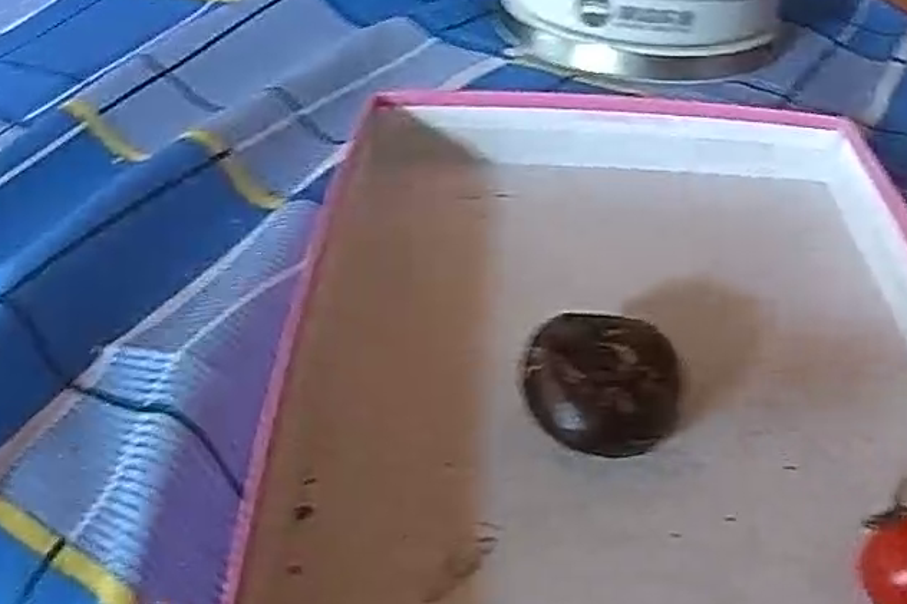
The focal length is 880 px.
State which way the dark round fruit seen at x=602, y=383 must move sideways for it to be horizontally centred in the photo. left
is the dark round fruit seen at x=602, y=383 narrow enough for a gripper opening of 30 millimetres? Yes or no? no
